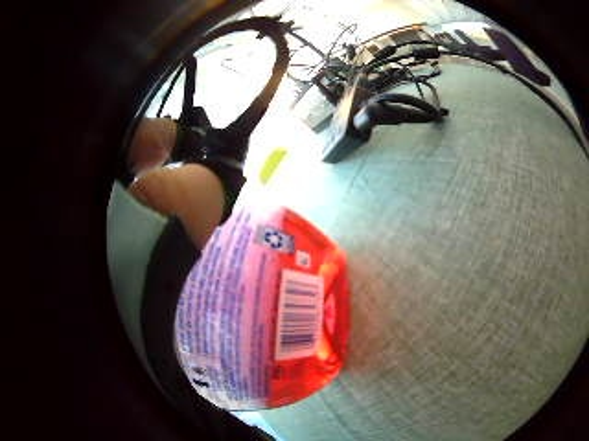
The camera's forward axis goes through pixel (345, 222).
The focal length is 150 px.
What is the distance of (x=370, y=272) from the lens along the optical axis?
7.6 centimetres

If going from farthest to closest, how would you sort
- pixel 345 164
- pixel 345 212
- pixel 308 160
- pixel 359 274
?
1. pixel 308 160
2. pixel 345 164
3. pixel 345 212
4. pixel 359 274

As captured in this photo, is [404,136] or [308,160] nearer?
[404,136]

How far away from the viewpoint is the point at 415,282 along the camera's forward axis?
58mm

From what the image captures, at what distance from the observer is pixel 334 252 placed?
85mm

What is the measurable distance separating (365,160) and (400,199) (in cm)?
5.8

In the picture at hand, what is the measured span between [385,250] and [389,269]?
10mm

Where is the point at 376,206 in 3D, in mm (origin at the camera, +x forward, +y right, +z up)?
(93, 19, 10)

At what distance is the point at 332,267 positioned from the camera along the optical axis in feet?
0.258

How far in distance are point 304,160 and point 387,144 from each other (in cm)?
20.2

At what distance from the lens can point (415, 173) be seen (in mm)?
81

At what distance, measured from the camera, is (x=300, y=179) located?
226 millimetres

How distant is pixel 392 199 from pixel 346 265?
0.160 ft

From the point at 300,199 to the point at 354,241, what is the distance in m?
0.119

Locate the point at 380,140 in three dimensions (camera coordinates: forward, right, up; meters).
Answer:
(0.120, 0.031, 0.073)

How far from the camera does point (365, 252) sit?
0.085 m

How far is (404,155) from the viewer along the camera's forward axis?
93 mm

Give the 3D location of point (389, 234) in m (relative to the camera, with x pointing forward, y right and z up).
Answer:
(0.078, 0.023, -0.006)

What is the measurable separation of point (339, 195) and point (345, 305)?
0.085m

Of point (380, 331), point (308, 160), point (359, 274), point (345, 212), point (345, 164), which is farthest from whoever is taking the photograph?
point (308, 160)

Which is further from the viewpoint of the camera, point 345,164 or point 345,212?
point 345,164

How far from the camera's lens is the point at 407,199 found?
0.079 meters

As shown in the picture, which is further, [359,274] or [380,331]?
[359,274]
